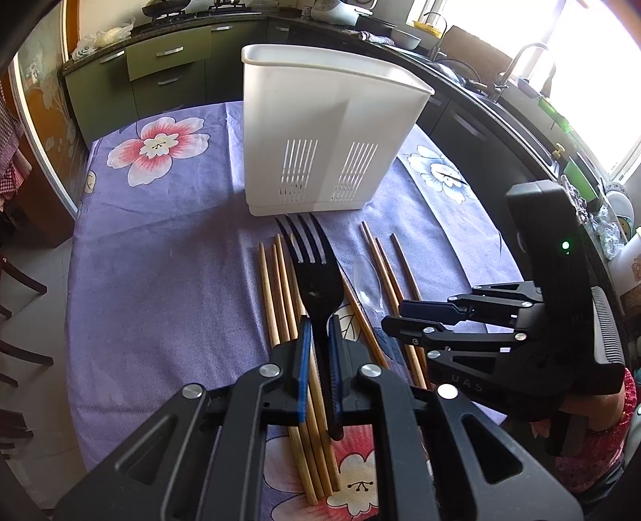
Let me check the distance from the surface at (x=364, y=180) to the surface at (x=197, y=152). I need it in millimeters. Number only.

220

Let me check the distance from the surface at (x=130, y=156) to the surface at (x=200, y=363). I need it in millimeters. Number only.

302

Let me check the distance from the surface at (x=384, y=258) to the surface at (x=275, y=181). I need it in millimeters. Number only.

131

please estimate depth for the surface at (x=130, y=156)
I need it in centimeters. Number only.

25.2

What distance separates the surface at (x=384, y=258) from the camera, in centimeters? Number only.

24.6

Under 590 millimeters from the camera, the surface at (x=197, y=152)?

Yep

